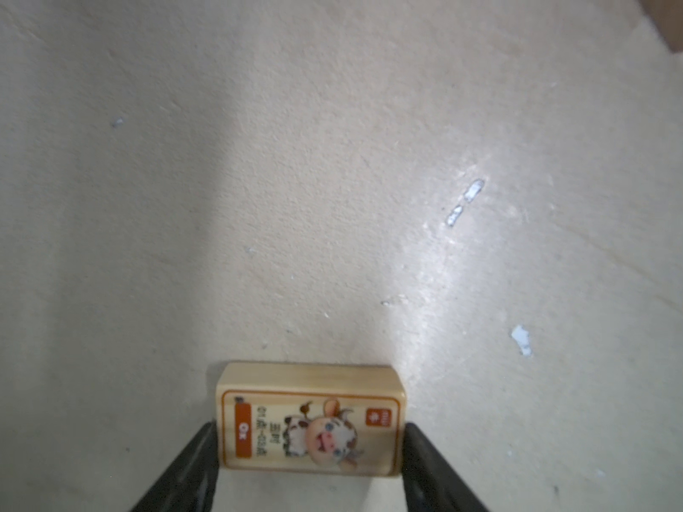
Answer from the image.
The spot at (x=18, y=298) lies at roughly 3.6 inches from the camera.
The spot at (x=502, y=249) lies at roughly 4.0 inches from the camera.
The spot at (x=125, y=398) lies at roughly 4.0 inches from the camera.
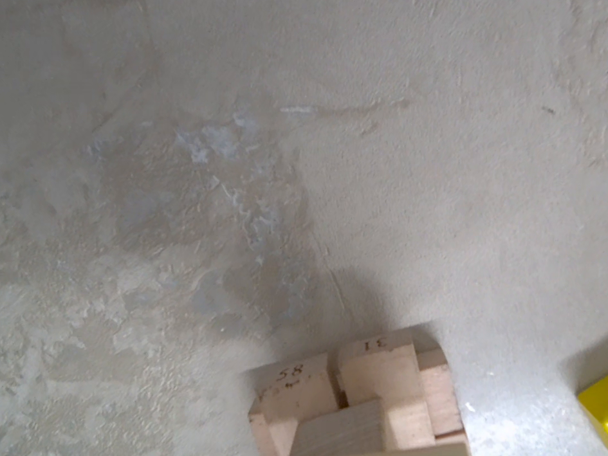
The spot at (x=302, y=278) lies at roughly 6.4 inches from the camera.
The spot at (x=583, y=291) lies at roughly 5.8 inches from the camera.
The spot at (x=169, y=181) lies at roughly 6.6 inches from the camera.
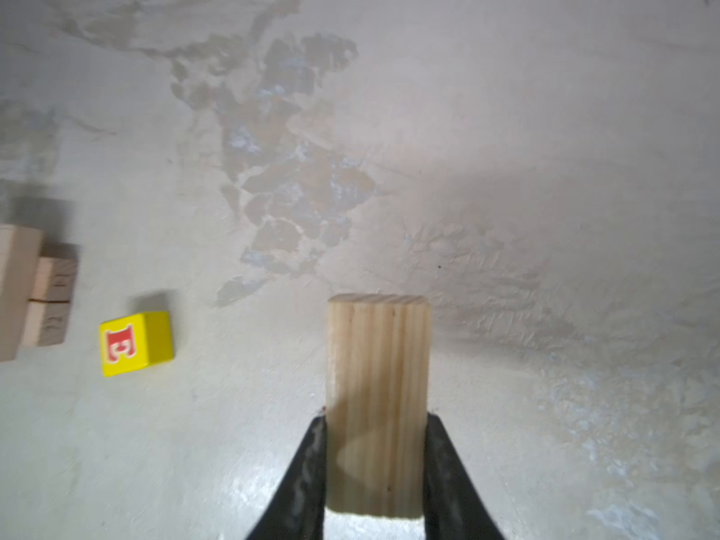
The spot at (x=605, y=118) lies at roughly 6.3 inches from the camera.
The spot at (x=460, y=243) lies at roughly 6.6 inches from the camera.
The spot at (x=338, y=330) lies at roughly 3.4 inches from the camera.
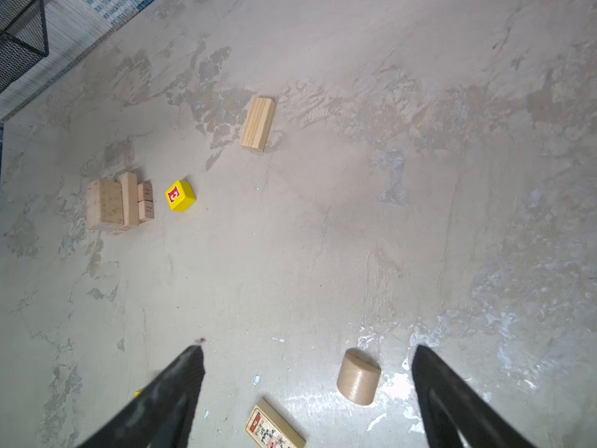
The spot at (x=126, y=330) lies at roughly 14.8 inches from the camera.
The spot at (x=49, y=385) lies at roughly 16.9 inches from the camera.
The spot at (x=529, y=175) lies at roughly 8.3 inches from the camera.
